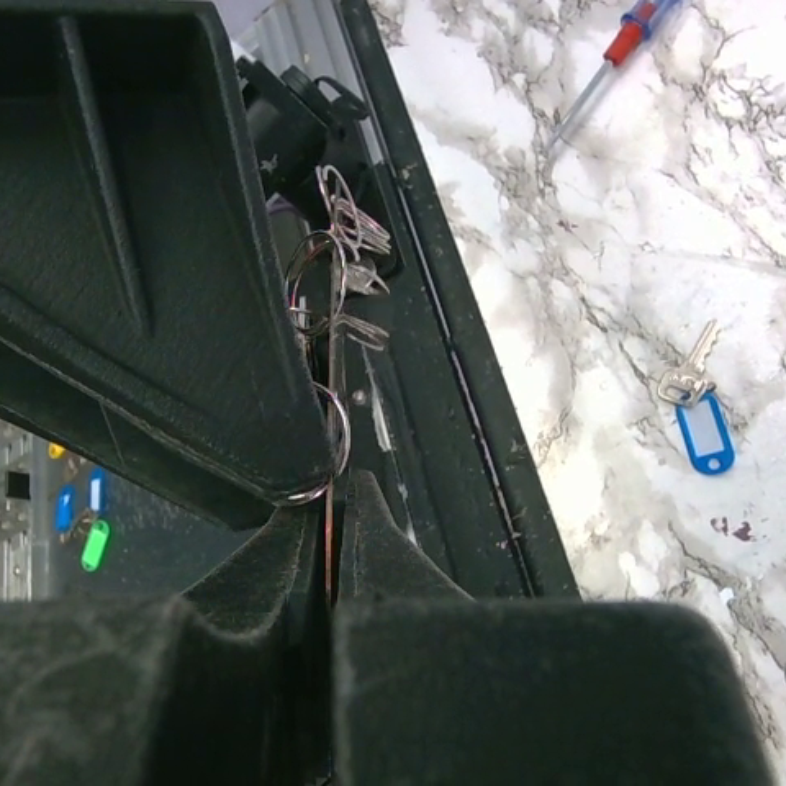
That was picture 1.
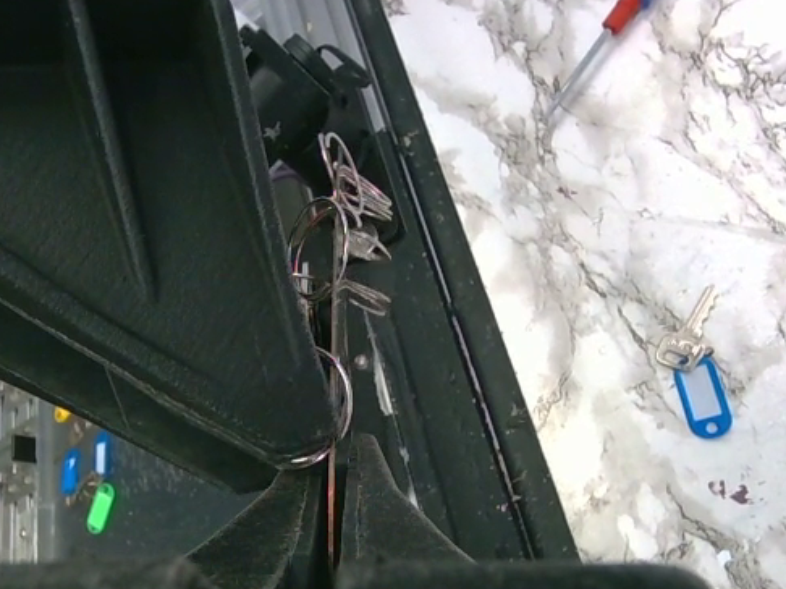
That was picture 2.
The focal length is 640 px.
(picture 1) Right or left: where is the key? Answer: right
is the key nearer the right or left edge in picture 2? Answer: right
